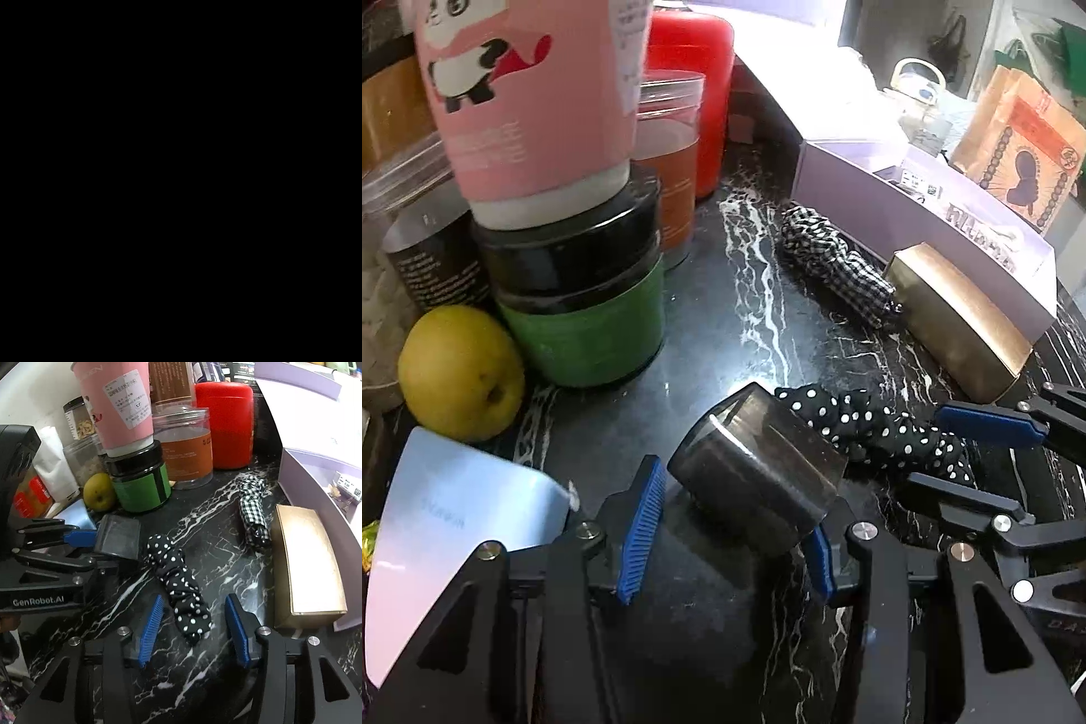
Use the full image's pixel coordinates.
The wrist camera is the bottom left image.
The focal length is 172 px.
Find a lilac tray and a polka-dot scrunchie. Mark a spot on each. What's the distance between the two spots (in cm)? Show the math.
Lilac tray: pixel (289, 473), depth ~ 18.5 cm
Polka-dot scrunchie: pixel (181, 585), depth ~ 12.4 cm
Offset in the image plane ~ 18.8 cm
Depth offset = 18.5 - 12.4 = 6.1 cm
Total distance = sqrt(offset in the image plane**2 + depth offset**2) = sqrt(18.8**2 + 6.1**2) = 19.8 cm
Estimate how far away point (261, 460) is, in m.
0.288
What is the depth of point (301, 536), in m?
0.115
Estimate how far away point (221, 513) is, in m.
0.193
